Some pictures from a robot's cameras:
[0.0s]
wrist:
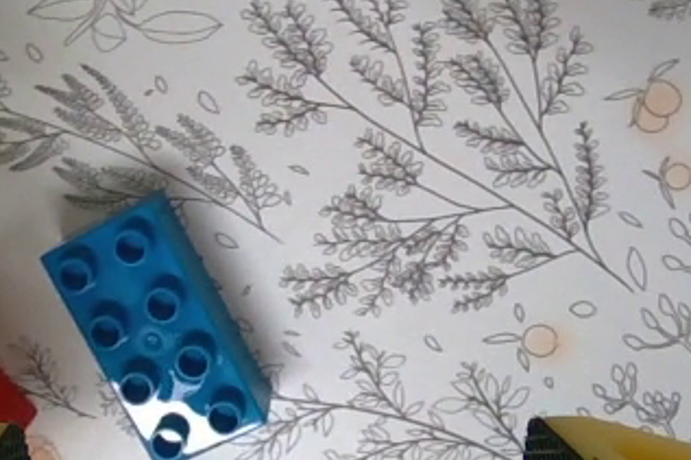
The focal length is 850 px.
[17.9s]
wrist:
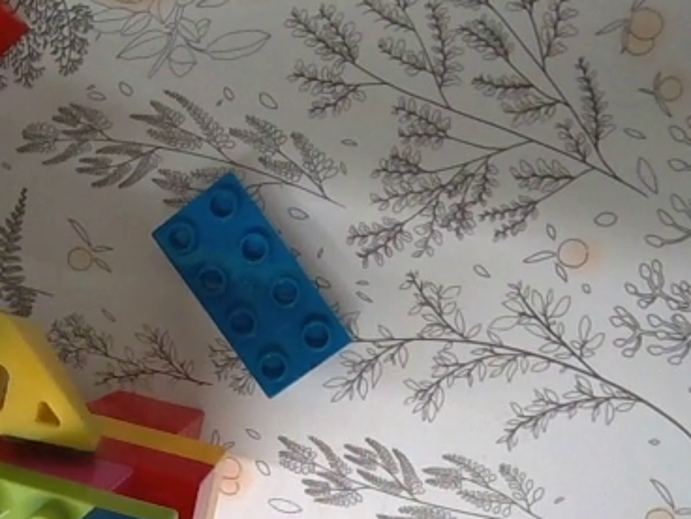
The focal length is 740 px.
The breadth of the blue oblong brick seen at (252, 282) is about 0.031 m.
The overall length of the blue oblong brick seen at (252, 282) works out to 0.063 m.
